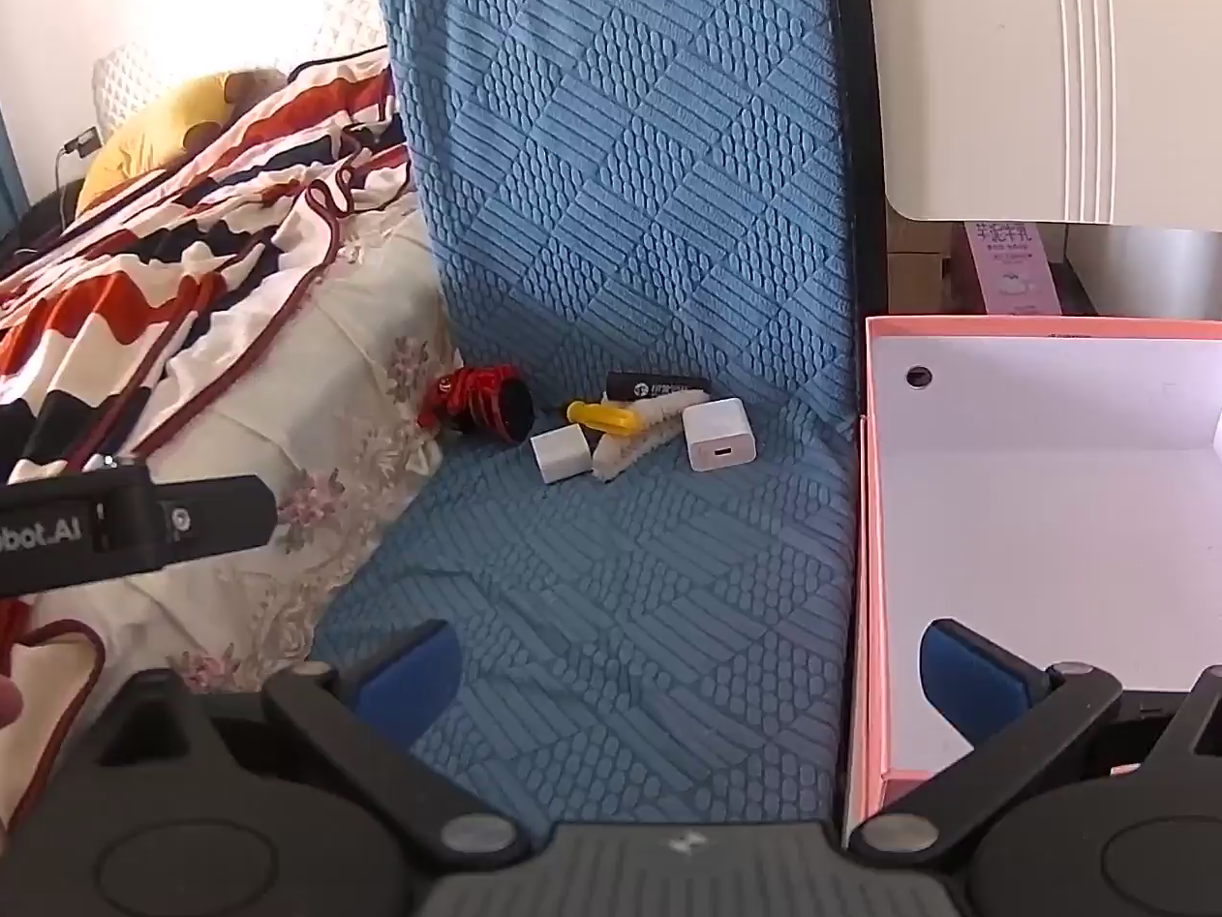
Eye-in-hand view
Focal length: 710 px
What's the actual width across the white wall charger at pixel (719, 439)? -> Approx. 5.0 centimeters.
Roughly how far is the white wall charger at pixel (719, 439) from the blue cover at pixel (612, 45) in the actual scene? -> Approx. 30.8 centimeters.
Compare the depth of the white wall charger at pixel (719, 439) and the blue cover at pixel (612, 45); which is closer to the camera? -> The blue cover.
